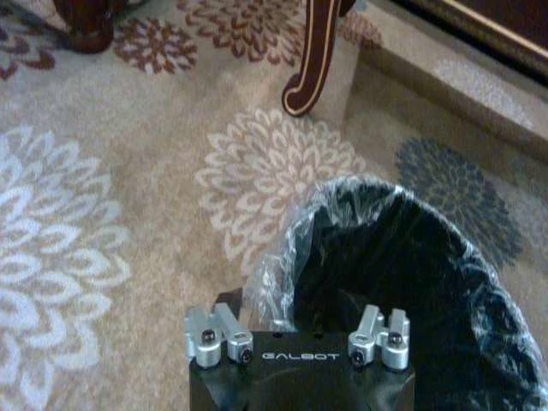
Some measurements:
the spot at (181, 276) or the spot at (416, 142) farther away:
spot at (416, 142)
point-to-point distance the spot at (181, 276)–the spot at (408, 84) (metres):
0.973
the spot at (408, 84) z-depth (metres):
1.034
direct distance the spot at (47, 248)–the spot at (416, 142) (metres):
0.910
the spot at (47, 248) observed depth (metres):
0.407
